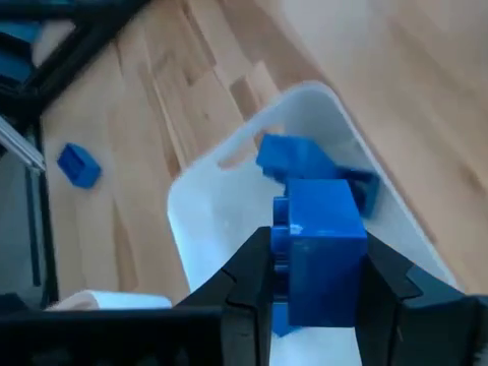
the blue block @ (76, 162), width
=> 1.5 in or so.
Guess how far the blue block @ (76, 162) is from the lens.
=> Approximately 16.2 in.
